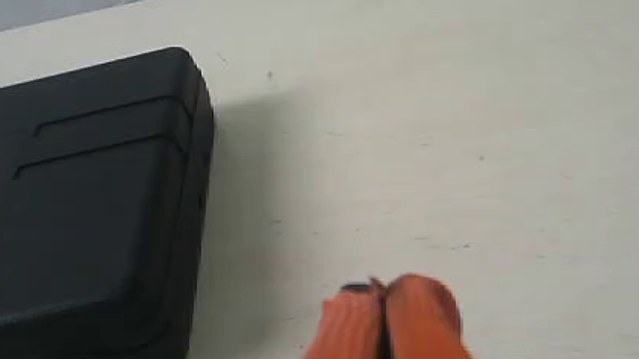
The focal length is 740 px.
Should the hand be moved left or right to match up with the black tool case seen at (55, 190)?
Left
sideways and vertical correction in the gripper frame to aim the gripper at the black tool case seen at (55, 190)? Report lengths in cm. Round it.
16 cm left and 8 cm down
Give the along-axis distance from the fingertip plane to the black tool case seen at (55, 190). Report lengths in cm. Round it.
Approx. 23 cm
